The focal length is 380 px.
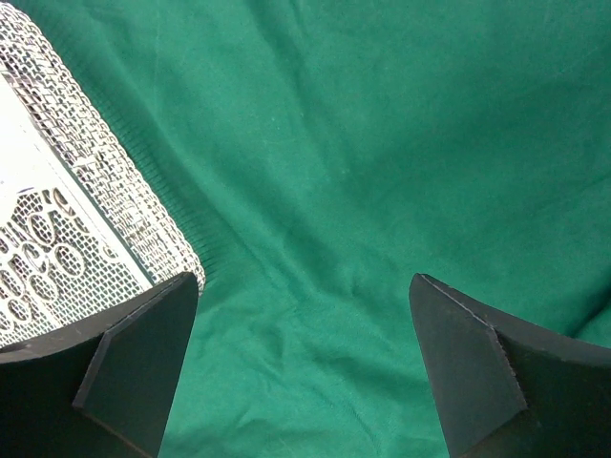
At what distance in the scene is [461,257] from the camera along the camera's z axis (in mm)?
234

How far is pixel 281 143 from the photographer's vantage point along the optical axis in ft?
0.773

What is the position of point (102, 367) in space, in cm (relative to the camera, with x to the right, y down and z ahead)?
(-4.4, 3.1, 8.2)

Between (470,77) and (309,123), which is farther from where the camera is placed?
(309,123)

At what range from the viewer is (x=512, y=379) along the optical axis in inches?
2.88

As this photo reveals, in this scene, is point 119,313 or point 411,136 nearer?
point 119,313

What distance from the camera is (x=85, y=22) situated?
9.33 inches

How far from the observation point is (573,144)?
0.200 m

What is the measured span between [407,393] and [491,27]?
0.786 feet

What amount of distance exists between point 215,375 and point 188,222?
0.133 meters

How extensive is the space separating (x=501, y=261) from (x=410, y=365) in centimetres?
9.7

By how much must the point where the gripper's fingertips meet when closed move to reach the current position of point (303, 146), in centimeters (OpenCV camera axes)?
(0.3, -6.9, 8.4)

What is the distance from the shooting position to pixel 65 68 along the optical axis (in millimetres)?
245

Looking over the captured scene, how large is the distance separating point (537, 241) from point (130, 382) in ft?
0.734

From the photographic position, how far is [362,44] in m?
0.207

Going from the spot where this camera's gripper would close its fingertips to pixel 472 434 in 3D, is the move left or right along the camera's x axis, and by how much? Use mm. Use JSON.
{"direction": "right", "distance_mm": 45}

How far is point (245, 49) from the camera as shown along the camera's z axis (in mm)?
222

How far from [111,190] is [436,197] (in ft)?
0.638

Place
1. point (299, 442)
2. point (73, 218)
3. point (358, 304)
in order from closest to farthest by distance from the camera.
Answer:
point (358, 304), point (73, 218), point (299, 442)

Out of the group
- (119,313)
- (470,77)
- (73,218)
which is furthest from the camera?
(73,218)

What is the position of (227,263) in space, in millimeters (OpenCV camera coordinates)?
(-55, 26, 273)

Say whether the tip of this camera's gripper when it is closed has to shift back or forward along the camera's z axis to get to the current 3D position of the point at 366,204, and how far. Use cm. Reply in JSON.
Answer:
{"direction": "forward", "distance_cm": 8.7}

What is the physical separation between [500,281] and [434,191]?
0.234 feet

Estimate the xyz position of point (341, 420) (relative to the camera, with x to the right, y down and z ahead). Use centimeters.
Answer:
(3.0, 15.2, 29.5)

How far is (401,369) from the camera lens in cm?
26.9

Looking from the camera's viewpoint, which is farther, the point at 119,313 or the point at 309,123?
the point at 309,123

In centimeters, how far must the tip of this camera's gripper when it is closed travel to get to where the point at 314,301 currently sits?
12.3
